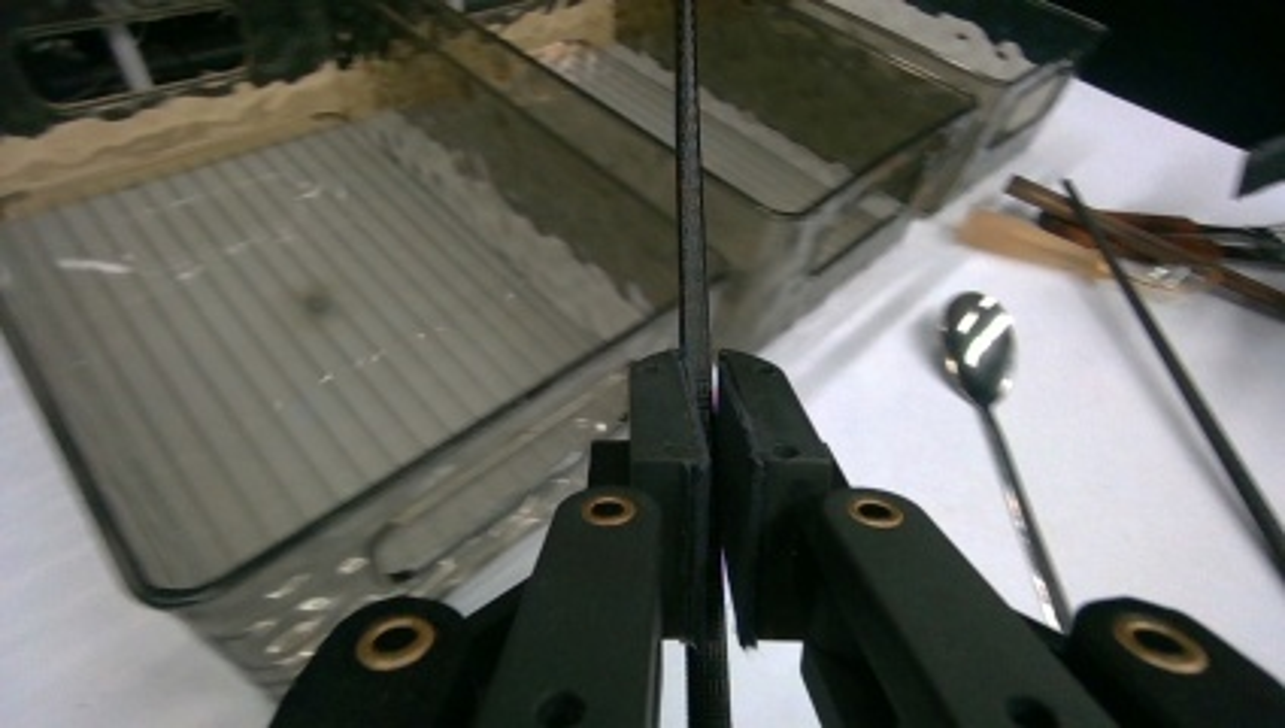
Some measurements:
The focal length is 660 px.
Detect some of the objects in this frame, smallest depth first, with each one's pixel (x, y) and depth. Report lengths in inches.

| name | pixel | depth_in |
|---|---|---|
| clear plastic tray | [322, 344] | 9.6 |
| silver metal spoon | [977, 332] | 11.0 |
| brown wooden chopstick | [1238, 289] | 13.4 |
| brown wooden chopstick | [1201, 247] | 14.4 |

